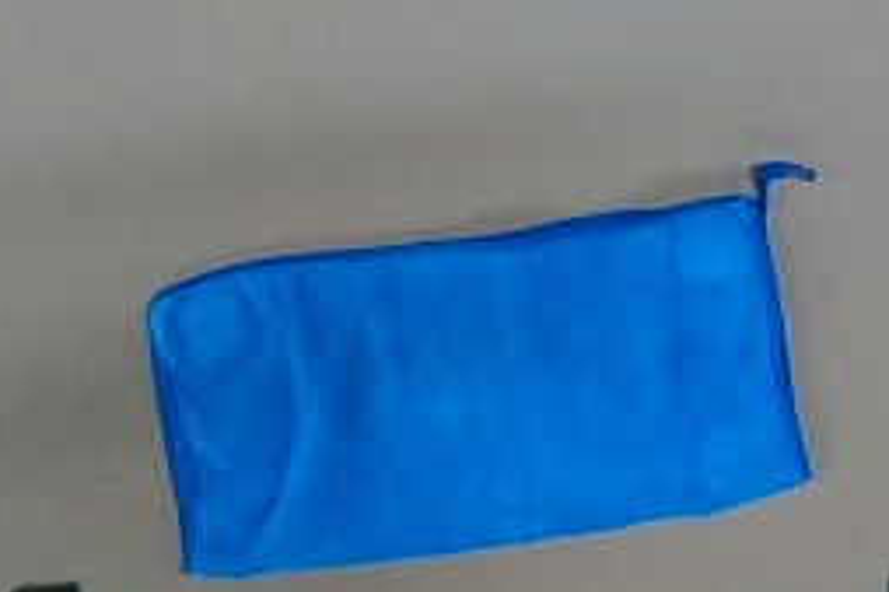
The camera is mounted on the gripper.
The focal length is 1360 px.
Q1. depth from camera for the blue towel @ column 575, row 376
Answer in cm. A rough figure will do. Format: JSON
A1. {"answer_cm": 62}

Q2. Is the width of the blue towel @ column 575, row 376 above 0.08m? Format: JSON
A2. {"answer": true}

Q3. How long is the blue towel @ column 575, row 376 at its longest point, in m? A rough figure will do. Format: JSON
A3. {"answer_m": 0.29}

